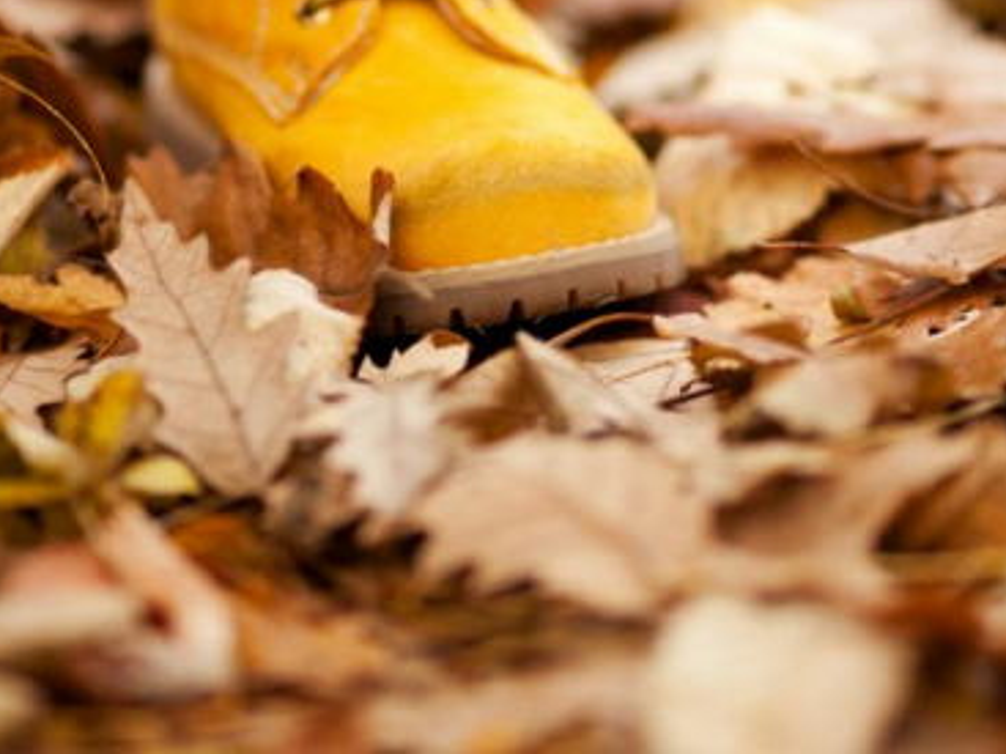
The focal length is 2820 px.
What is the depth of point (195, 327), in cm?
44.7
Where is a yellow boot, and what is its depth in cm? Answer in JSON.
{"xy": [412, 113], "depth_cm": 51.3}
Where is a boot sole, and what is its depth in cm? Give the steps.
Location: (464, 283)
Endpoints: (152, 135), (678, 283)
Apparent size = sqrt((678 - 152)**2 + (283 - 135)**2) = 546 px
Physical size ~ 9.5 cm
Depth = focal length * physical size / apparent size = 2820 * 9.5 / 546 = 49.1 cm
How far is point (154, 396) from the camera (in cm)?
43.4
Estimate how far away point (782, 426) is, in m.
0.42
